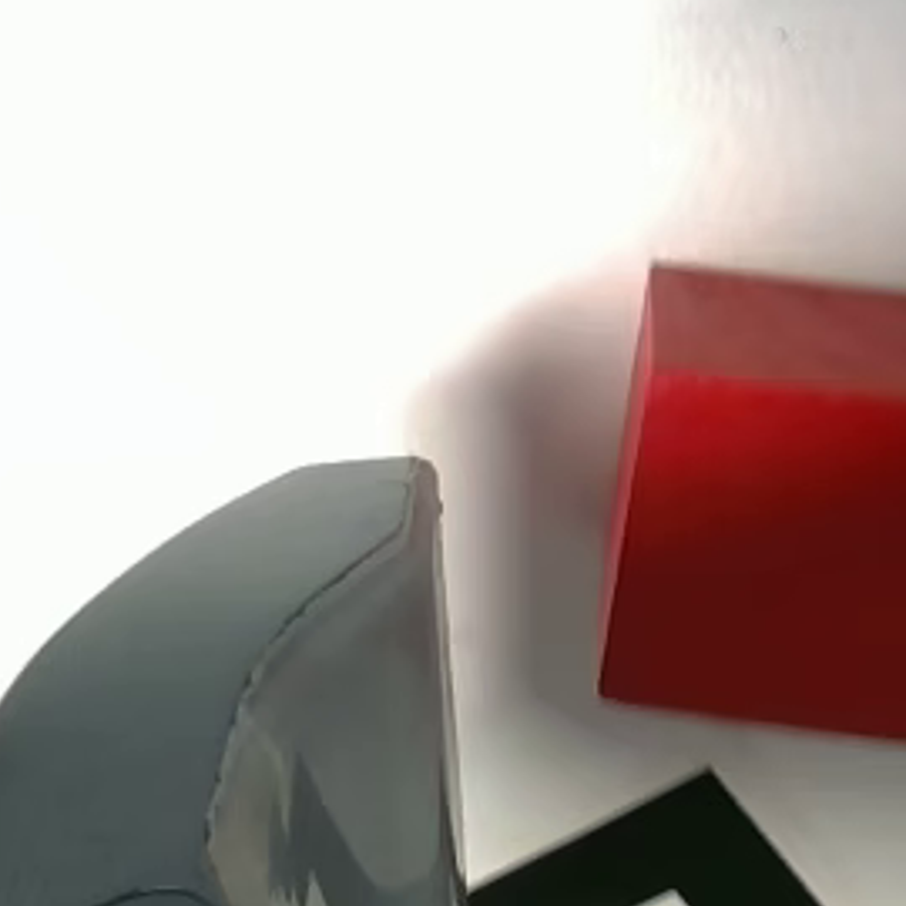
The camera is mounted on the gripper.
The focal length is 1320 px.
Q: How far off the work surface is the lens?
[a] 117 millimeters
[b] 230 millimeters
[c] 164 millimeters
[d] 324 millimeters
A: [c] 164 millimeters
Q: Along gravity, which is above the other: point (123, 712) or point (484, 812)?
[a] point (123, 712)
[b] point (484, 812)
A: [a] point (123, 712)
